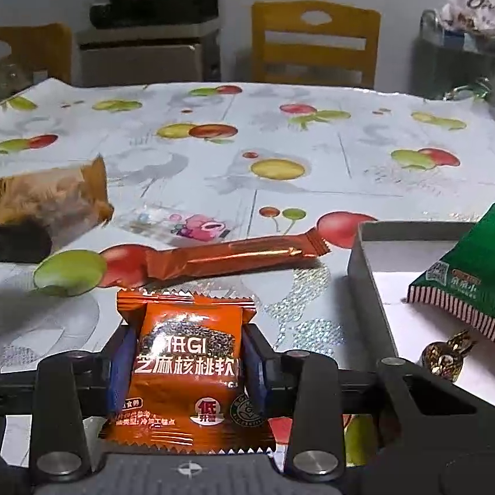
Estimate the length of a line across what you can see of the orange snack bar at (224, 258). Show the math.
Physical size ≈ 12.5 cm
Edges: (146, 269), (326, 244)
Size in the image = √((326 − 146)² + (269 − 244)²) = 182 px
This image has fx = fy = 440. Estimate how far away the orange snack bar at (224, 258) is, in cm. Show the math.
Distance = focal length × physical size / size in the image = 440 × 12.5 / 182 = 30.2 cm
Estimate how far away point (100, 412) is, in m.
0.091
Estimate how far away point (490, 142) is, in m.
0.486
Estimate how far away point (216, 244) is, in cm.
29.7
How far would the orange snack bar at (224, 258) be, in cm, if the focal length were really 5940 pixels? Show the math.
Distance = focal length × physical size / size in the image = 5940 × 12.5 / 182 = 408.0 cm
